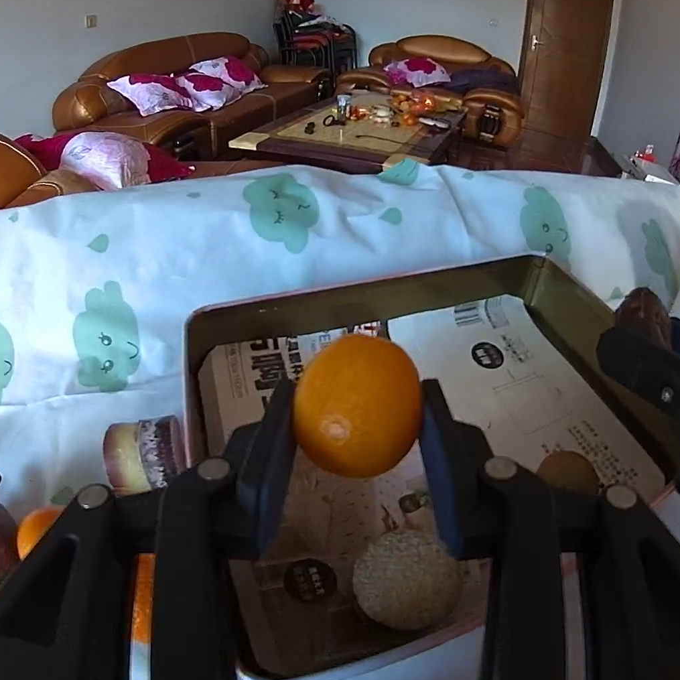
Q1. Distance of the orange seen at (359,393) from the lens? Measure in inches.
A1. It's about 3.9 in away.

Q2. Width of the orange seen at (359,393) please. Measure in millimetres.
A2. Looks like 33 mm.

